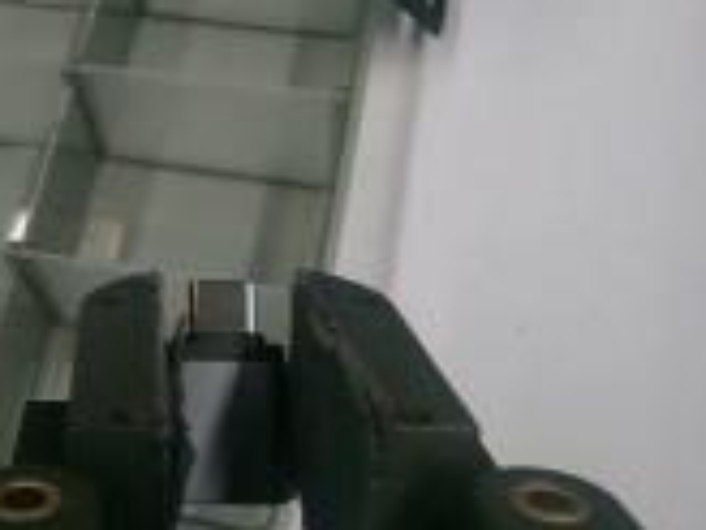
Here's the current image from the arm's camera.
The distance between the camera and the point at (613,135) comes out to 0.26 m.
Seen from the camera, the point at (574,131) lies at a depth of 0.26 m.
The Euclidean distance from the point at (294,131) to the point at (574,131) measures 0.08 m.
The scene depth at the point at (294,131) is 0.23 m.
From the lens, the point at (221,114) is about 0.22 m away.
Measured from the camera, the point at (221,140) is 0.23 m away.
